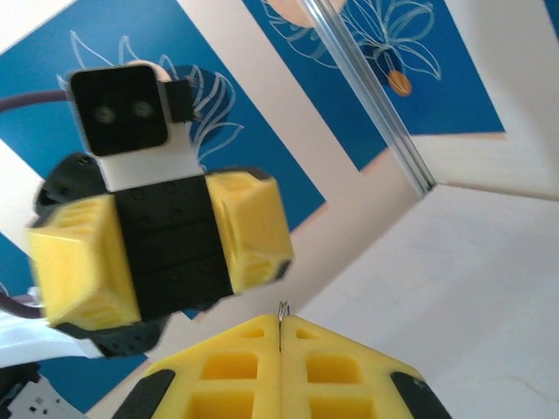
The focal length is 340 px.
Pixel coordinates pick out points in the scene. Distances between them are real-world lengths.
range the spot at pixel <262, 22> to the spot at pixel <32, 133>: 49 cm.
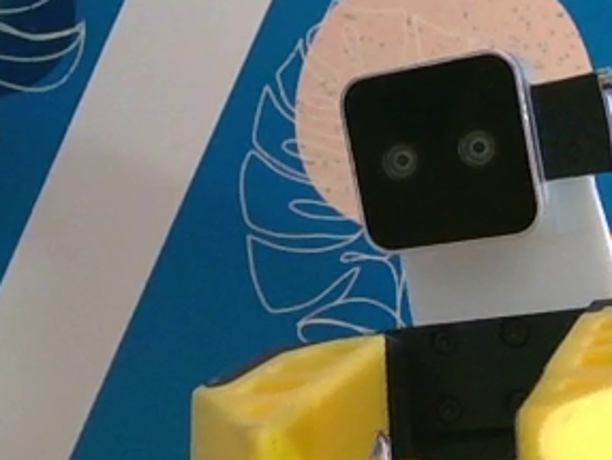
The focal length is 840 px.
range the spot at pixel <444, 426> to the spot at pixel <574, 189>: 6 cm.
